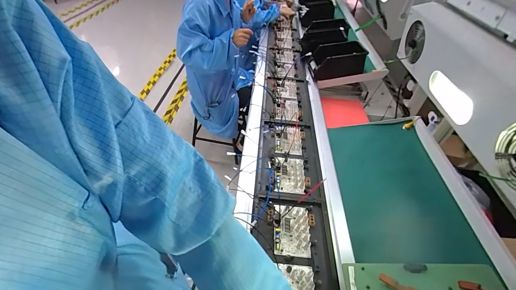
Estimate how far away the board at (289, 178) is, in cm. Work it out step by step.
Endpoints: (289, 157), (289, 193)
True size ≈ 10.8 cm
Size in pixels = 193 − 157 = 36 px
Focal length ≈ 250 px
Depth = focal length × true size / size in pixels = 250 × 10.8 / 36 = 75.0 cm
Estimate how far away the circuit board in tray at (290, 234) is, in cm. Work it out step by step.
Endpoints: (290, 206), (290, 256)
True size ≈ 12.8 cm
Size in pixels = 256 − 206 = 50 px
Depth = focal length × true size / size in pixels = 250 × 12.8 / 50 = 64.0 cm
